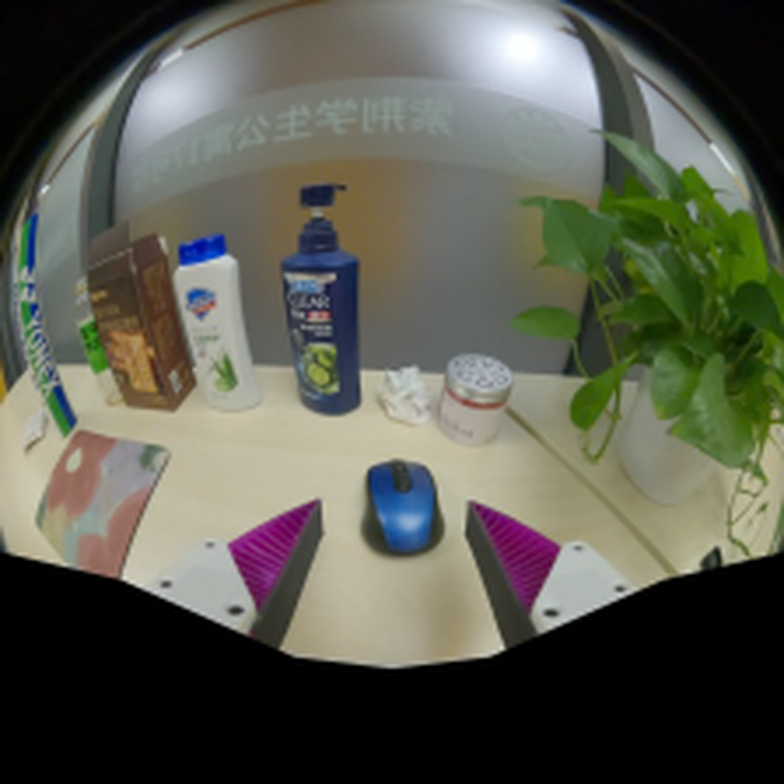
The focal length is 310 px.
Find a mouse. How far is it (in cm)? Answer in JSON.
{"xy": [404, 516], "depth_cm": 20.1}
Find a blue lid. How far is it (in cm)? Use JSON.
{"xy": [215, 246], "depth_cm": 23.4}
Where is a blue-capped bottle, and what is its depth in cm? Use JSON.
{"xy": [320, 281], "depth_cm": 24.8}
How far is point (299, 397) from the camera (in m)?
0.365
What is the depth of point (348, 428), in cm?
32.2
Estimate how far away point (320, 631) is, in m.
0.154
